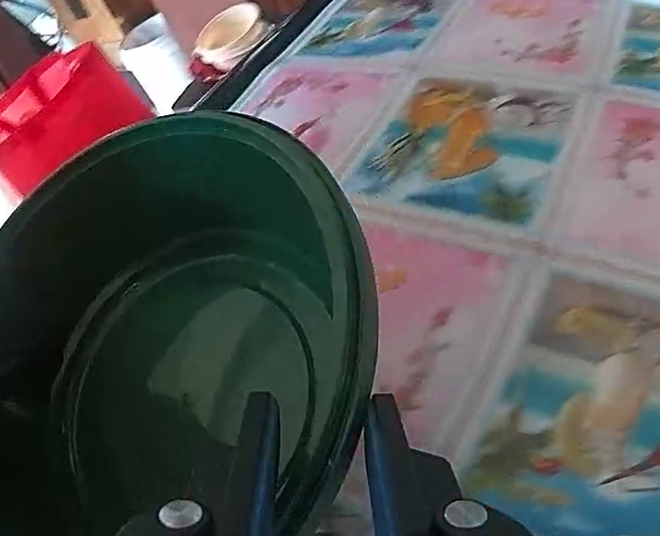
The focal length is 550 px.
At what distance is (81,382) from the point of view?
8.31 inches

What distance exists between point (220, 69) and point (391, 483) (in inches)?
43.26

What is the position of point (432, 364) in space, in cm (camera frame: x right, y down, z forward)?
(5.0, 4.7, 26.1)

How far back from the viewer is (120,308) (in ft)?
0.723

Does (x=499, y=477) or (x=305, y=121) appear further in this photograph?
(x=305, y=121)

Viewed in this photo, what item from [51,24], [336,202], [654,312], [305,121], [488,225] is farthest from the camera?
[51,24]

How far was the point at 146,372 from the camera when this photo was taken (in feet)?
0.673

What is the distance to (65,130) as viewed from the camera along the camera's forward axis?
24.60 inches

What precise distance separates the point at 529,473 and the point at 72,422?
0.632 ft

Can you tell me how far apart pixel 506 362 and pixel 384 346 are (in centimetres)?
6.3

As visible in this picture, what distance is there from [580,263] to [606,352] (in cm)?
5.3

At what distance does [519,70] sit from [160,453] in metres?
0.351

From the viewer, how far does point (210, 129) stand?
0.576 ft

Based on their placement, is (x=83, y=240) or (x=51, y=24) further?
(x=51, y=24)

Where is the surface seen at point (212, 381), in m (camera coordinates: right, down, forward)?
(-0.042, 0.041, 0.192)

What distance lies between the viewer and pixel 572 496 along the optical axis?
200 millimetres

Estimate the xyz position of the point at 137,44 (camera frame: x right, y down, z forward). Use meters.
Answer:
(-0.734, -0.861, 1.904)

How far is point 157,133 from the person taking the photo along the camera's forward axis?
18.3cm

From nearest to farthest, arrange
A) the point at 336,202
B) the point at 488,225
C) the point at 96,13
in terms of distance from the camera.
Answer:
the point at 336,202 < the point at 488,225 < the point at 96,13

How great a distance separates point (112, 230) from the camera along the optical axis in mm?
211

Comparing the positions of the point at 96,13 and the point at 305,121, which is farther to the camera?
the point at 96,13

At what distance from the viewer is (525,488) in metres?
0.209

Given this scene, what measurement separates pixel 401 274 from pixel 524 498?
5.41 inches
